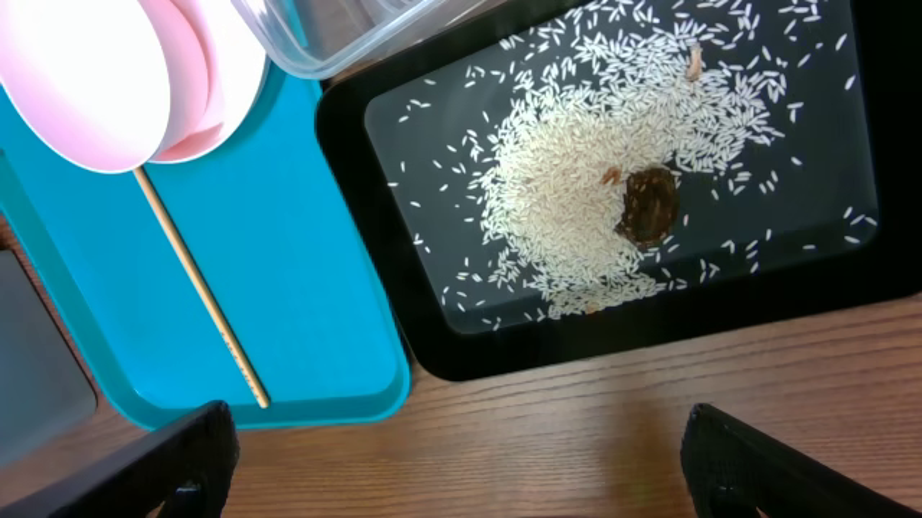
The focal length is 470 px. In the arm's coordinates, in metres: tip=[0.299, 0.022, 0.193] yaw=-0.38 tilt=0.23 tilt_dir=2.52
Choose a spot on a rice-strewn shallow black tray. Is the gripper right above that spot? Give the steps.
Rice-strewn shallow black tray: at (853, 274)
Where the gripper would land: (532, 196)
Gap right in the picture ≈ 0.166 m
Gap up in the picture ≈ -0.027 m
Picture right, in the arm's axes = (cos(yaw), sin(yaw)) = (cos(-0.38), sin(-0.38)) = (0.929, -0.371)
Picture up, in the arm's axes = (-sin(yaw), cos(yaw)) = (0.371, 0.929)
Move = gap right * picture right + gap up * picture up = 0.166 * (0.929, -0.371) + (-0.027) * (0.371, 0.929) = (0.144, -0.087) m
New position = tip + move = (0.299, 0.022) + (0.144, -0.087) = (0.443, -0.065) m
Length of the move = sqrt(0.144^2 + (-0.087)^2) = 0.168 m
Lined up (within 0.02 m)? 0.168 >= 0.02, so no
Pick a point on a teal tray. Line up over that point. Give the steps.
Teal tray: at (254, 202)
Where the gripper would land: (532, 196)
Gap right in the picture ≈ -0.191 m
Gap up in the picture ≈ -0.017 m
Picture right, in the arm's axes = (cos(yaw), sin(yaw)) = (cos(-0.38), sin(-0.38)) = (0.929, -0.371)
Picture up, in the arm's axes = (-sin(yaw), cos(yaw)) = (0.371, 0.929)
Move = gap right * picture right + gap up * picture up = -0.191 * (0.929, -0.371) + (-0.017) * (0.371, 0.929) = (-0.184, 0.055) m
New position = tip + move = (0.299, 0.022) + (-0.184, 0.055) = (0.115, 0.077) m
Length of the move = sqrt((-0.184)^2 + 0.055^2) = 0.192 m
Lined up to begin with (within 0.02 m)? 0.192 >= 0.02, so no
